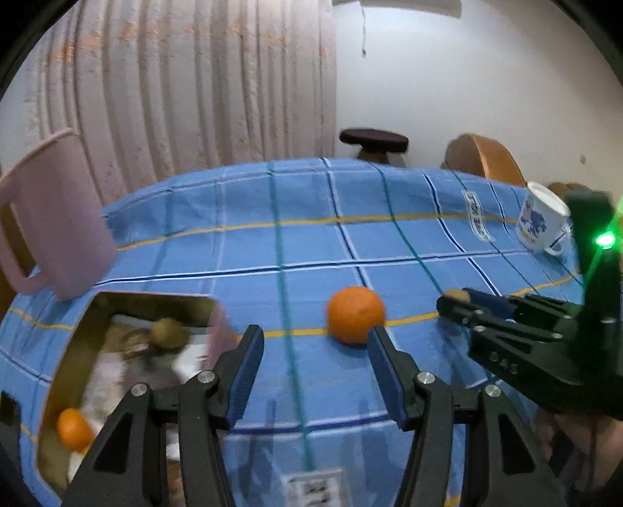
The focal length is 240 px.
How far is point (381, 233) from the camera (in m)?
0.290
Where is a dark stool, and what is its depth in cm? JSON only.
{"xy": [374, 140], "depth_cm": 171.4}
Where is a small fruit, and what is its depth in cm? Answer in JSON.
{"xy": [458, 295], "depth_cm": 17.6}
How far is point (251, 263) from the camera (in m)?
0.253
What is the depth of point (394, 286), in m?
0.226
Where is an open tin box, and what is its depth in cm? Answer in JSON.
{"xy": [156, 298], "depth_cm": 16.2}
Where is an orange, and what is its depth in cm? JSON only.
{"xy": [356, 314], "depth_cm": 16.2}
